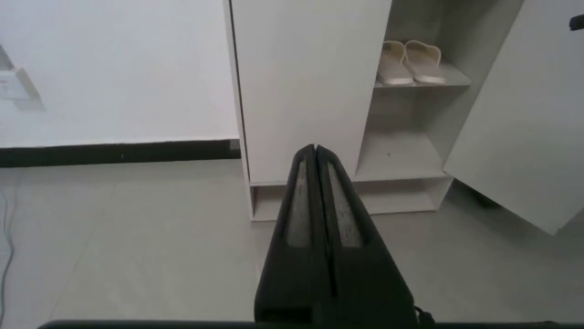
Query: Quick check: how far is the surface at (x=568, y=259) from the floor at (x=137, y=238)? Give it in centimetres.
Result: About 104.7 cm
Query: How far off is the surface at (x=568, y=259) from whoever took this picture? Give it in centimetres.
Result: About 71.7 cm
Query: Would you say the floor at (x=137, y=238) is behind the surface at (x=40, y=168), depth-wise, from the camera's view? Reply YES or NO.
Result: NO
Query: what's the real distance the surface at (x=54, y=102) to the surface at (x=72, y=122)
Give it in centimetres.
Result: About 6.2 cm
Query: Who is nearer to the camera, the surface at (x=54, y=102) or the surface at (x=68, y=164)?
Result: The surface at (x=54, y=102)
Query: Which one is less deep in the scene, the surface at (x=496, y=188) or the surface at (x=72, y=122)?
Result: The surface at (x=496, y=188)
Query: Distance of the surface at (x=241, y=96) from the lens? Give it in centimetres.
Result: About 50.6 cm
